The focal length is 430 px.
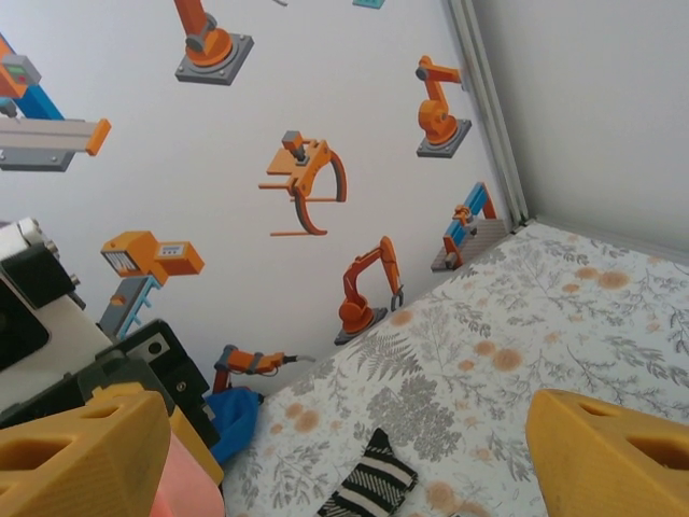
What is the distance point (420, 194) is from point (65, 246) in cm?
59.8

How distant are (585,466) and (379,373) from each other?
0.61m

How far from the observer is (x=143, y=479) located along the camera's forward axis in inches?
3.34

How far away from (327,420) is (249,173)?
1.323ft

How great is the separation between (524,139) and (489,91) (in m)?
0.13

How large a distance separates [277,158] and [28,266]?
0.56m

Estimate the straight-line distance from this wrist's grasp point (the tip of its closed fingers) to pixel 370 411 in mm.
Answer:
547

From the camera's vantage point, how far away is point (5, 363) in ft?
0.53

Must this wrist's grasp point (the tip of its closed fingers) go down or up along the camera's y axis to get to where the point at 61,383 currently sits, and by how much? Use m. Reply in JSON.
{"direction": "down", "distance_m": 0.019}

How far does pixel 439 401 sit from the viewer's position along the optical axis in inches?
22.50

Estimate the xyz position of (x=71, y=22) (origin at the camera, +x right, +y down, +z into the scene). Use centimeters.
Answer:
(-35.5, -30.5, 54.5)

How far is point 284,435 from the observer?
641 mm

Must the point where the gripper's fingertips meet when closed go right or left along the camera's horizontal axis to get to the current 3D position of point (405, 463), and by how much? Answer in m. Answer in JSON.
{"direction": "right", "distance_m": 0.072}

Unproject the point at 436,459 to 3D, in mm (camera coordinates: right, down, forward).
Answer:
(108, 240, 503)

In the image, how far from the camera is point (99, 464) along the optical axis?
0.07 m

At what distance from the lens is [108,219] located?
630mm

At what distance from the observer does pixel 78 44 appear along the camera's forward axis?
55.5cm

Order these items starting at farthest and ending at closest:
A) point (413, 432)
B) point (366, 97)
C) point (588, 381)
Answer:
point (366, 97) > point (413, 432) > point (588, 381)

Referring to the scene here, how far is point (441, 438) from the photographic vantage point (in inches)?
20.54

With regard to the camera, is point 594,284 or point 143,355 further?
point 594,284

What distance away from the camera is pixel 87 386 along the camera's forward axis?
16.8 centimetres

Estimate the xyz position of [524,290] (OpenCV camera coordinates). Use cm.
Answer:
(28.8, 5.3, 68.0)

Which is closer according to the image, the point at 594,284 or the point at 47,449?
the point at 47,449

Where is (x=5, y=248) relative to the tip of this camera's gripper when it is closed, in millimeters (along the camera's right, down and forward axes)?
(-137, -38, 76)

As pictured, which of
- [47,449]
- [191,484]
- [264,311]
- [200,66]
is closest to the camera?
[47,449]

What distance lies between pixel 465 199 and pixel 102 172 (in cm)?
64.3

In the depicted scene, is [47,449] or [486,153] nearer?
[47,449]
